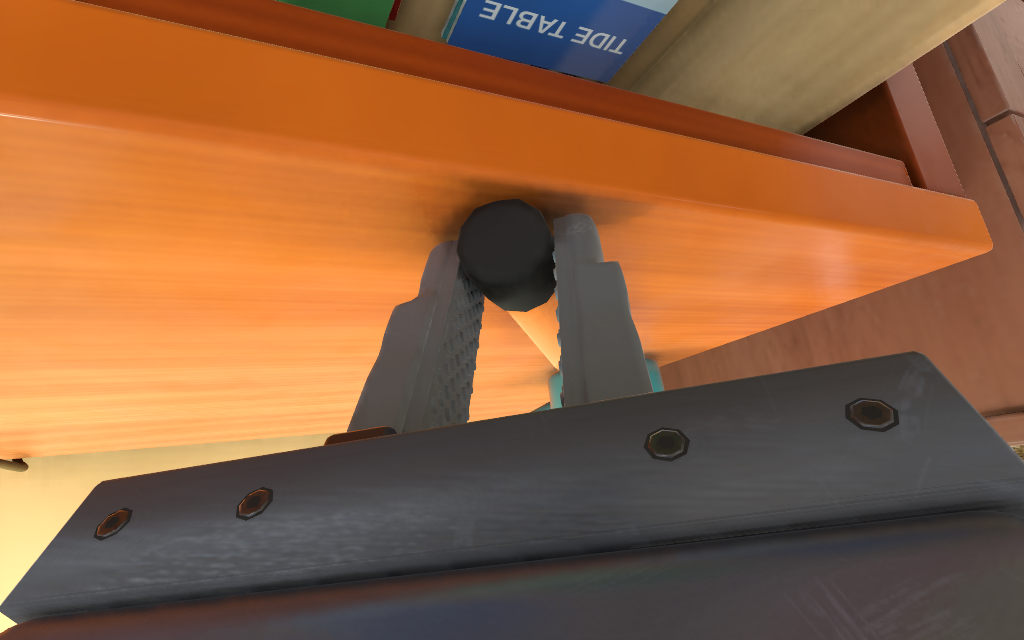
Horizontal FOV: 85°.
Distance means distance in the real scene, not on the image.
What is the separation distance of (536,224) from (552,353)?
0.099 m

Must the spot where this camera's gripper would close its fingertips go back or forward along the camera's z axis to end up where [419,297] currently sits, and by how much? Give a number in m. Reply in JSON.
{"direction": "back", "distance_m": 0.027}

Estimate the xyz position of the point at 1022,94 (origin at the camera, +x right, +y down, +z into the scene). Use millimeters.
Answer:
(396, -175, 431)

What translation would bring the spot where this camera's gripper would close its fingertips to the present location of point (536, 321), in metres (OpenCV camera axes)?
(0.006, 0.017, 0.017)

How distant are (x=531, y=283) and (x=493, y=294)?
0.011 m

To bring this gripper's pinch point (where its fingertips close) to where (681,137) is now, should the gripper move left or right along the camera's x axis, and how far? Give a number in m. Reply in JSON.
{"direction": "right", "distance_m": 0.048}

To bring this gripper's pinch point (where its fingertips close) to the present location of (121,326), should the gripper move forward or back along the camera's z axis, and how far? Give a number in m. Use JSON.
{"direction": "forward", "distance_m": 0.029}

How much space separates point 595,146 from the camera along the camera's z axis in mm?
144

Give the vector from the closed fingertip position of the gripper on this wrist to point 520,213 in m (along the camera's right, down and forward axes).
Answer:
(0.001, -0.009, -0.022)

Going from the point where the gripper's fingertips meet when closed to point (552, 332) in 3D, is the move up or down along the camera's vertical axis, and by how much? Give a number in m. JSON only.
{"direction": "down", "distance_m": 0.021}

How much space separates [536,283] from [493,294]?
0.011 meters

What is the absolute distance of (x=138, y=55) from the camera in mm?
98

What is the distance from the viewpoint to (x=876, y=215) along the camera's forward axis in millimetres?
198

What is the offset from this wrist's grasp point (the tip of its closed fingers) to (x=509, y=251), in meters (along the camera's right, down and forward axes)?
(-0.002, 0.001, -0.024)

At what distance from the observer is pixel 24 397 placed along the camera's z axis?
0.831 ft

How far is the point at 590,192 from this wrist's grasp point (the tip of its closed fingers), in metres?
0.028

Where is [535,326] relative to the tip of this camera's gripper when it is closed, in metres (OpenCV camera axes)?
(0.006, 0.019, 0.024)

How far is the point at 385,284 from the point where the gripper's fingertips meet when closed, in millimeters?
49

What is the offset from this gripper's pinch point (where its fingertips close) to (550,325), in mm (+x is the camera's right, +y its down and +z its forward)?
(11, 19, 26)

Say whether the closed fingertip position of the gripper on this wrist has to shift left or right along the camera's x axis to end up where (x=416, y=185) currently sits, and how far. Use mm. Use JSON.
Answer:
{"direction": "left", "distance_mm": 23}
